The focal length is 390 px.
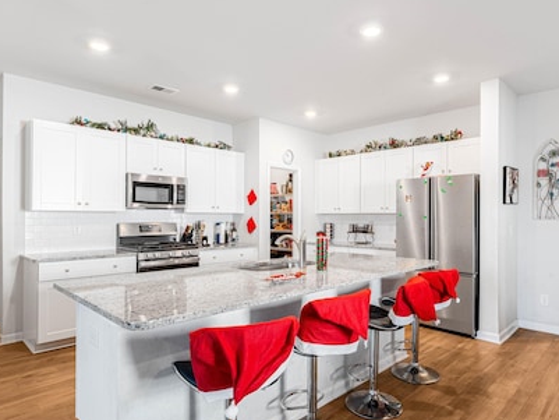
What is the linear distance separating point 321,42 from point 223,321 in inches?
91.0

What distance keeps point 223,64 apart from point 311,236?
3.51 meters

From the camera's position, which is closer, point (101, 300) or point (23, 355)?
point (101, 300)

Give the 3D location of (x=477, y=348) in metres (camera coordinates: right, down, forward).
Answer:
(1.99, 1.39, 3.77)

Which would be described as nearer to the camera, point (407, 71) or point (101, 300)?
point (101, 300)

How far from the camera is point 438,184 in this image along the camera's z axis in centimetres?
441

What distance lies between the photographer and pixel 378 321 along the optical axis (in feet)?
8.60

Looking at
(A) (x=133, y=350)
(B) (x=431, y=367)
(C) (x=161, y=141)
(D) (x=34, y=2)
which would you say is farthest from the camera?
(C) (x=161, y=141)

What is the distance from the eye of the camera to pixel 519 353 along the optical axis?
11.8ft

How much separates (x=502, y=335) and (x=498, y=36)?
2.90 m

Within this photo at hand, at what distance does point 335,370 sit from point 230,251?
8.31ft

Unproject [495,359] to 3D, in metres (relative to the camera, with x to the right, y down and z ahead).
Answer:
(2.01, 1.38, 3.47)

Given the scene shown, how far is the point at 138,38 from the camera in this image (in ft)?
10.4

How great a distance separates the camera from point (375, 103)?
15.8 feet

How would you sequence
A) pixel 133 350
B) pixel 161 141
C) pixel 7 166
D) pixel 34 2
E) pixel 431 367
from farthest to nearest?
pixel 161 141 → pixel 7 166 → pixel 431 367 → pixel 34 2 → pixel 133 350

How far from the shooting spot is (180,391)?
1.90 metres

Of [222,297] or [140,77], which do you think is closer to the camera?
[222,297]

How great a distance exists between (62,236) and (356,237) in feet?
13.1

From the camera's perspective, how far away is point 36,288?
3658 mm

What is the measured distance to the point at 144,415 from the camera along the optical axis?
1766mm

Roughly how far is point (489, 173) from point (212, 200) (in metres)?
3.41

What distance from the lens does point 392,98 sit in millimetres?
4573

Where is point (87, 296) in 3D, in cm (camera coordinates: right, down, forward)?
(-89, 40, 181)
